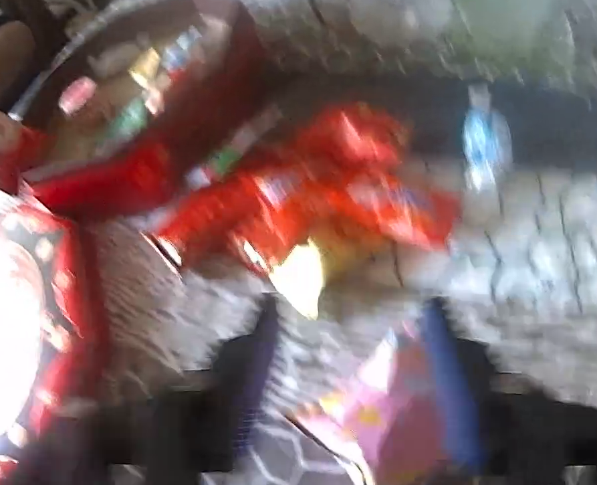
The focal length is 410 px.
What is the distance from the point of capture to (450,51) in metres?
0.319

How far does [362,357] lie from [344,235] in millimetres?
72

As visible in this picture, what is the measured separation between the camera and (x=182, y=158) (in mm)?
307

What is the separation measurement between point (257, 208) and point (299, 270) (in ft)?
0.167

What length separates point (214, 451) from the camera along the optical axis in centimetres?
7.0

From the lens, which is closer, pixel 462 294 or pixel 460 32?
pixel 462 294

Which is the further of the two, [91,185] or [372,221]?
[91,185]

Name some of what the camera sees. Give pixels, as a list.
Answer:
- pink packet [395,409]

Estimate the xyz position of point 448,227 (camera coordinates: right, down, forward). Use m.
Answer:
(0.084, -0.008, 0.222)

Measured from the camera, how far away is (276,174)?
0.855 ft

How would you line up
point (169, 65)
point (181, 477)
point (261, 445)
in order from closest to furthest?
point (181, 477), point (261, 445), point (169, 65)

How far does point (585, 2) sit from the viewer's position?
311 millimetres

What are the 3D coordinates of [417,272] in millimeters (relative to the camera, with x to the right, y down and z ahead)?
(70, 19, 236)

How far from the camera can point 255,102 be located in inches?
13.56

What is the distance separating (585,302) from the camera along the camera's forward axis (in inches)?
7.66

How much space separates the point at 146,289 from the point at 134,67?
26.0 cm

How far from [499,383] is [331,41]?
1.216 feet

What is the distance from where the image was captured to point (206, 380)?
0.084 metres
